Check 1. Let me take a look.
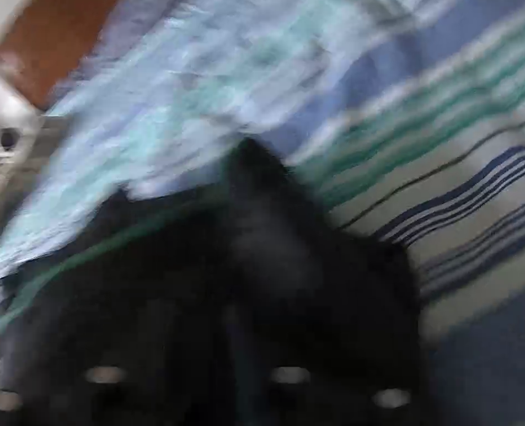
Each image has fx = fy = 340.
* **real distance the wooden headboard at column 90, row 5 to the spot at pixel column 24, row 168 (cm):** 99.7
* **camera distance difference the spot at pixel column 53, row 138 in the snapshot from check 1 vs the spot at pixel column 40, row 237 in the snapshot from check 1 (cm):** 39.6
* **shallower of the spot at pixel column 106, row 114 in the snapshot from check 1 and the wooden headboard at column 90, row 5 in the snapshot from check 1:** spot at pixel column 106, row 114 in the snapshot from check 1
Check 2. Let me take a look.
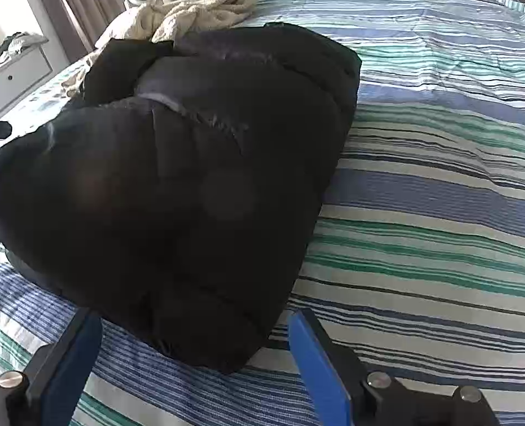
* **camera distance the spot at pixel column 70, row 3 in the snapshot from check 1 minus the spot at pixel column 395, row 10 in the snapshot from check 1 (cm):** 95.6
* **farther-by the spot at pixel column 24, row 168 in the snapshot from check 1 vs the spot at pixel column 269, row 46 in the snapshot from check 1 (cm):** 38.0
